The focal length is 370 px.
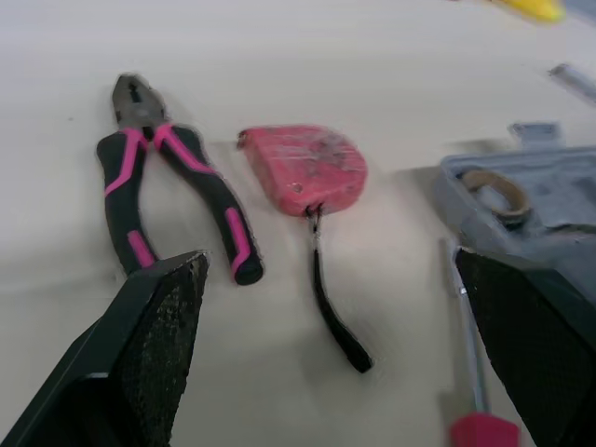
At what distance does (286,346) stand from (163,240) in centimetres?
6.5

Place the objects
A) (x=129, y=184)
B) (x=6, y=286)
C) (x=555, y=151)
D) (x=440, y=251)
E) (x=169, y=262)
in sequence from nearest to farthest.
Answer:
(x=169, y=262)
(x=6, y=286)
(x=129, y=184)
(x=440, y=251)
(x=555, y=151)

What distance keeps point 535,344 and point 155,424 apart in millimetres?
73

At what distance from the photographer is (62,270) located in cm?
12.9

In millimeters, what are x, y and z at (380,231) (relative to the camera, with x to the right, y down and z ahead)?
(39, 4, 181)

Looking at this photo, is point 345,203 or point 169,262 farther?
point 345,203

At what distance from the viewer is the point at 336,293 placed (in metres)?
0.150

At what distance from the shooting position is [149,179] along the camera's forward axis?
169 millimetres

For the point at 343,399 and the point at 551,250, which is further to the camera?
the point at 551,250

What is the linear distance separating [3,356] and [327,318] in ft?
0.341

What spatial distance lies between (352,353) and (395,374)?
0.056ft

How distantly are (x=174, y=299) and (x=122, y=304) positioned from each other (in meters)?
0.013

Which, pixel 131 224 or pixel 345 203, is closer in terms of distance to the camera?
pixel 131 224

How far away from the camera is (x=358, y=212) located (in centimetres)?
18.7

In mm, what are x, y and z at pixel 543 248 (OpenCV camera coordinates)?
(124, 13, 186)

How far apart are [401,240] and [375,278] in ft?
0.098

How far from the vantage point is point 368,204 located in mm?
192

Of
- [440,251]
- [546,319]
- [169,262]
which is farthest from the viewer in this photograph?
[440,251]

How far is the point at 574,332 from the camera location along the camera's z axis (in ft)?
0.197

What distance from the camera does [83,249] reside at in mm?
136

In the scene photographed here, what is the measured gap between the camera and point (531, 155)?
0.241m

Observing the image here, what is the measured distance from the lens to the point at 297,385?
122mm

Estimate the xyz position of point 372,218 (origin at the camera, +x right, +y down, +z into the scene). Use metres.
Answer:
(0.036, -0.002, 0.186)
